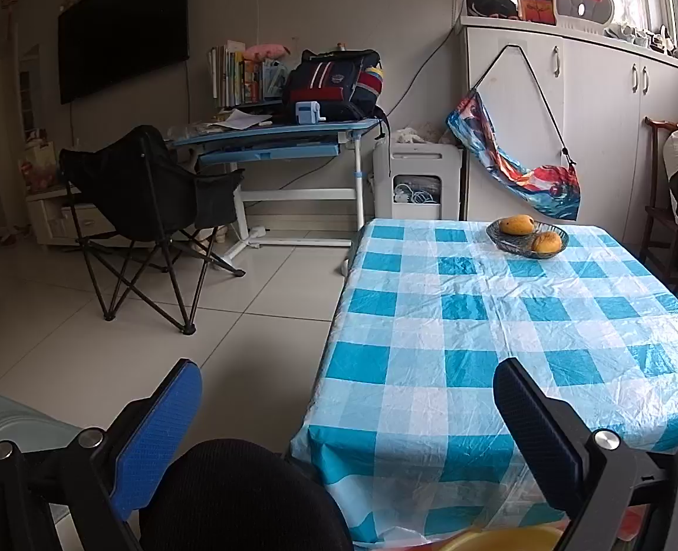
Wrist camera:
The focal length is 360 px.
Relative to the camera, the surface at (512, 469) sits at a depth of 23.5 cm.
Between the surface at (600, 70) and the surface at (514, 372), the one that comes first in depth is the surface at (514, 372).
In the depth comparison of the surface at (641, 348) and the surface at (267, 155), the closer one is the surface at (641, 348).
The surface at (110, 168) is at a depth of 87.3 cm.
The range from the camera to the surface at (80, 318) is 119.0 cm.
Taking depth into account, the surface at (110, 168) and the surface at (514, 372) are 111.0 cm apart.
